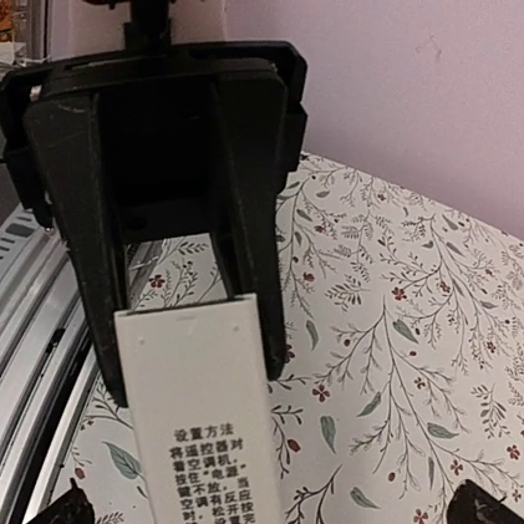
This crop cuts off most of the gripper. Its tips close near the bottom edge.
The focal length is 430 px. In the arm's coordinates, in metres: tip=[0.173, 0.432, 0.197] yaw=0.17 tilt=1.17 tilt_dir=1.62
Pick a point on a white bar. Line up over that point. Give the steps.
White bar: at (192, 360)
Spot straight below the gripper: (270, 512)
Gap right in the picture: about -0.024 m
Gap up in the picture: about 0.021 m
Picture right, in the arm's axes = (cos(yaw), sin(yaw)) = (cos(0.17), sin(0.17)) = (0.986, 0.169)
Picture up, in the arm's axes = (-sin(yaw), cos(yaw)) = (-0.169, 0.986)
Move = gap right * picture right + gap up * picture up = -0.024 * (0.986, 0.169) + 0.021 * (-0.169, 0.986) = (-0.027, 0.017) m
Target = tip + move = (0.173, 0.432) + (-0.027, 0.017) = (0.146, 0.449) m
Distance to move = sqrt((-0.027)^2 + 0.017^2) = 0.032 m
Lined up already (within 0.02 m)? 0.032 >= 0.02, so no
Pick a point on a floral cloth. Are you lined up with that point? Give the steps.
Floral cloth: at (454, 355)
Spot straight below the gripper: (270, 512)
Gap right in the picture: about 0.254 m
Gap up in the picture: about 0.197 m
Picture right, in the arm's axes = (cos(yaw), sin(yaw)) = (cos(0.17), sin(0.17)) = (0.986, 0.169)
Picture up, in the arm's axes = (-sin(yaw), cos(yaw)) = (-0.169, 0.986)
Move = gap right * picture right + gap up * picture up = 0.254 * (0.986, 0.169) + 0.197 * (-0.169, 0.986) = (0.217, 0.237) m
Target = tip + move = (0.173, 0.432) + (0.217, 0.237) = (0.390, 0.669) m
Distance to move = sqrt(0.217^2 + 0.237^2) = 0.321 m
Lined up (within 0.02 m)? 0.321 >= 0.02, so no
